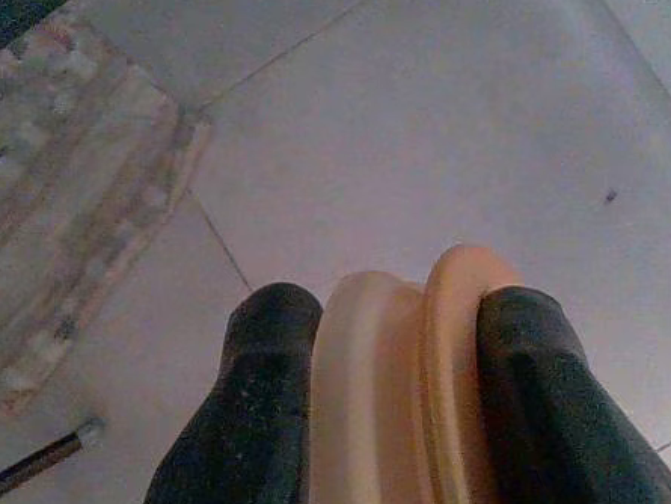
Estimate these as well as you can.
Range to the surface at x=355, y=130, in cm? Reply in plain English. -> 69.4 cm, roughly.
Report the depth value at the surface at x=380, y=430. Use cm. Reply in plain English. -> It's roughly 7.2 cm from the lens.
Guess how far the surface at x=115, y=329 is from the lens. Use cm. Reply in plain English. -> The depth is 70.3 cm.
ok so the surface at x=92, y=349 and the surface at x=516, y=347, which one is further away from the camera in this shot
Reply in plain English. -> I'd go with the surface at x=92, y=349.
